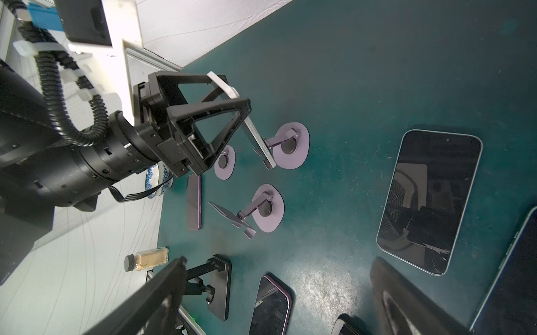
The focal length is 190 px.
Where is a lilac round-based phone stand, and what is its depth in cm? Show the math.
Pixel: (224, 164)
Edge pixels: (218, 177), (234, 150)
Size in the image = sqrt((234 - 218)^2 + (177 - 150)^2) = 31 px
Actual size: about 8.2 cm
Depth = focal length * actual size / size in the image = 190 * 8.2 / 31 = 50.3 cm
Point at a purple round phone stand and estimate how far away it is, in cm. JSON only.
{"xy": [267, 222], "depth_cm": 37.3}
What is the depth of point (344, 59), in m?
0.32
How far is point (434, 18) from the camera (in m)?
0.24
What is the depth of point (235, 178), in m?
0.46
